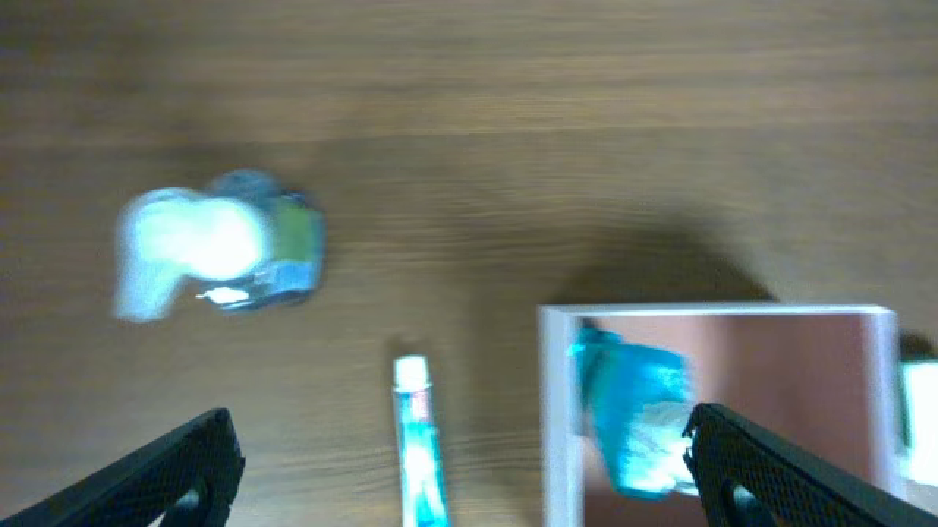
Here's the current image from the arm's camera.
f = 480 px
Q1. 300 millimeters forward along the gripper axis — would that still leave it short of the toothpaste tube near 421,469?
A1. no

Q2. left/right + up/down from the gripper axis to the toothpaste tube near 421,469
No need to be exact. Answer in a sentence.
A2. Move the gripper 35 millimeters left and 214 millimeters down.

